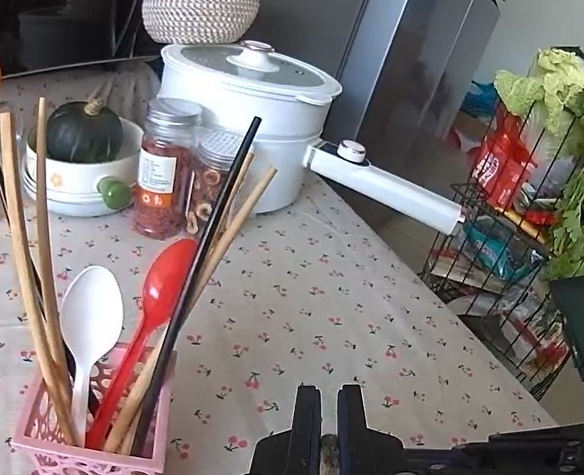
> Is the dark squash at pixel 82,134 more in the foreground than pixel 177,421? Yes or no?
No
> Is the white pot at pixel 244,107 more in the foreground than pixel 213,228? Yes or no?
No
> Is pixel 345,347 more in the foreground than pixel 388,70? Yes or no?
Yes
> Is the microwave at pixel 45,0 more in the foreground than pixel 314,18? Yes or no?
Yes
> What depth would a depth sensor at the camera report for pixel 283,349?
40.3 centimeters
